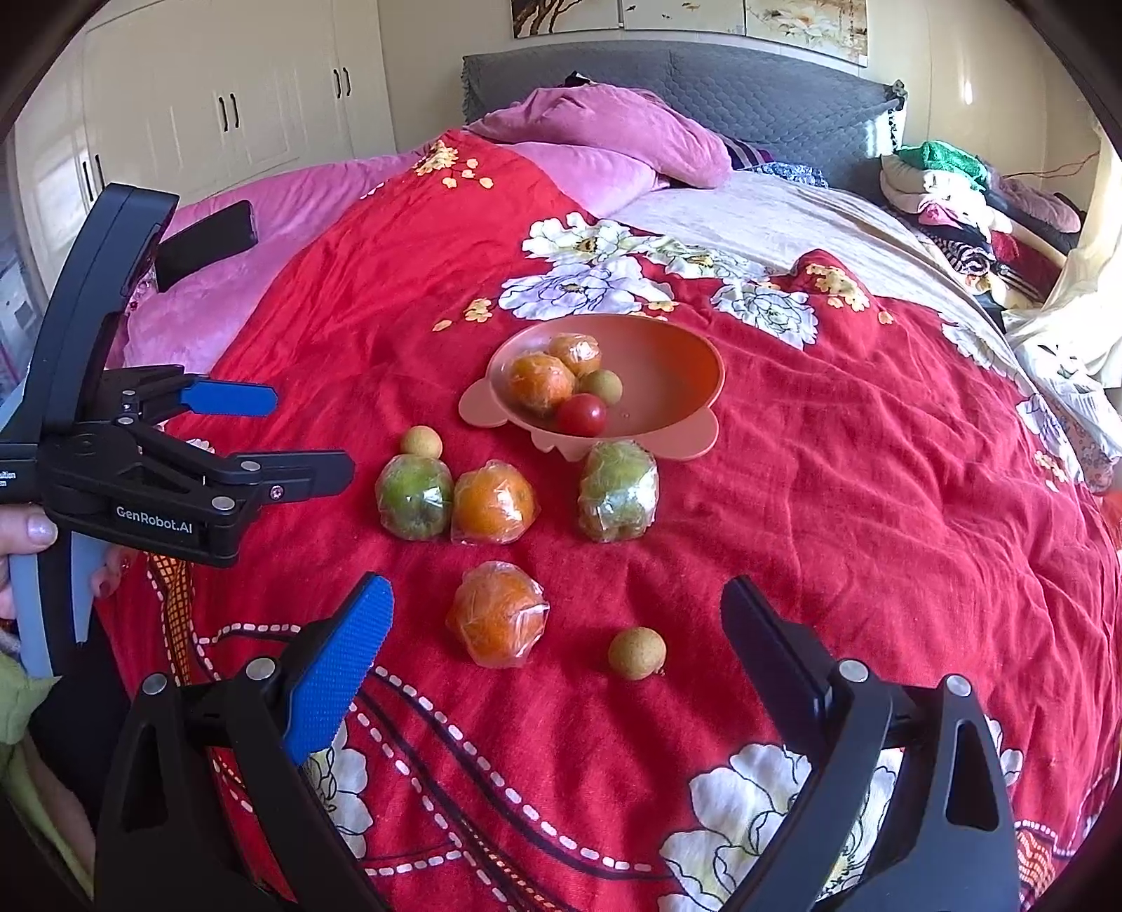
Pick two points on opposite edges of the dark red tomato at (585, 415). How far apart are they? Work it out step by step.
Real size ≈ 3.0 cm
Edges: (556, 415), (606, 415)
Size in the image = 606 − 556 = 50 px
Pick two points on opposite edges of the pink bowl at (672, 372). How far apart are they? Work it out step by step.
Real size ≈ 16.2 cm
Edges: (469, 388), (722, 386)
Size in the image = √((722 − 469)² + (388 − 386)²) = 253 px
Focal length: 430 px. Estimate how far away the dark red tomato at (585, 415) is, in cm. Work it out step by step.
Distance = focal length × real size ÷ size in the image = 430 × 3.0 ÷ 50 = 25.8 cm
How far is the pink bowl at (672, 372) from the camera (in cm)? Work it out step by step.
Distance = focal length × real size ÷ size in the image = 430 × 16.2 ÷ 253 = 27.5 cm
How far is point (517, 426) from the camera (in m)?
0.266
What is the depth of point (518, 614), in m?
0.160
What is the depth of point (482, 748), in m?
0.138
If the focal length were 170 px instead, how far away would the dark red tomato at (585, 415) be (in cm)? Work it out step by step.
Distance = focal length × real size ÷ size in the image = 170 × 3.0 ÷ 50 = 10.2 cm
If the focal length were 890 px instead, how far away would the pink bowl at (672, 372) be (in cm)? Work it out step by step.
Distance = focal length × real size ÷ size in the image = 890 × 16.2 ÷ 253 = 57.0 cm
